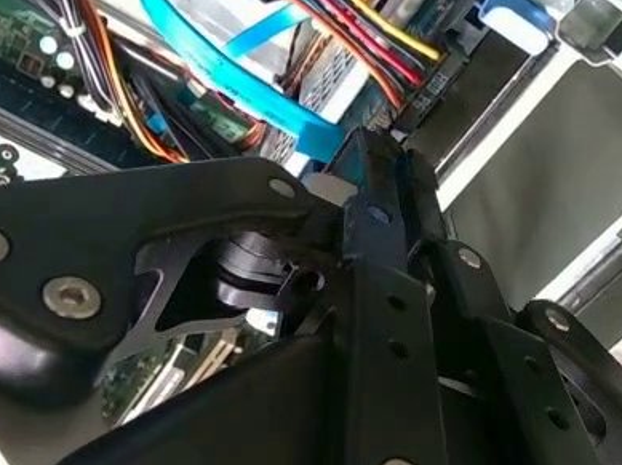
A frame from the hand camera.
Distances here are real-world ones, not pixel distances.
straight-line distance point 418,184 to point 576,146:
12.3 cm.
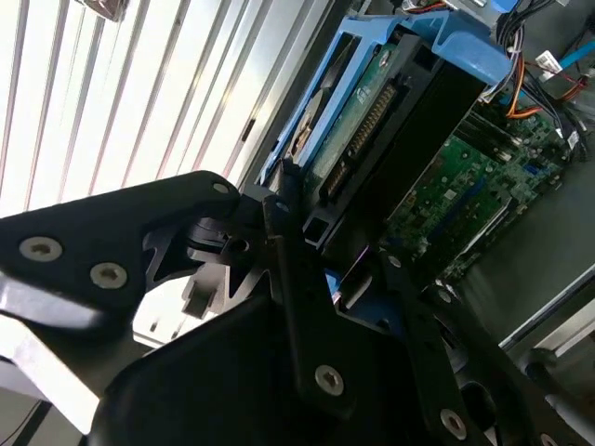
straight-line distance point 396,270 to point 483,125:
38.7 cm.
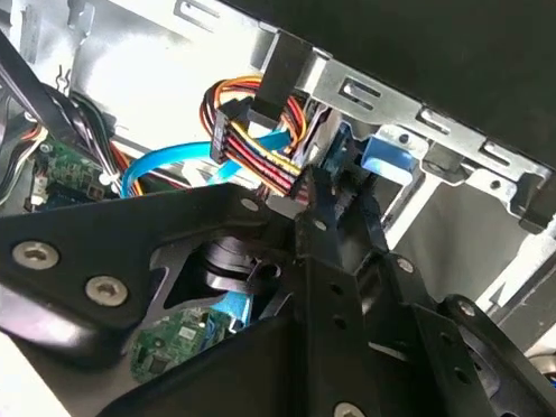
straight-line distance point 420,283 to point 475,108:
5.0 cm.
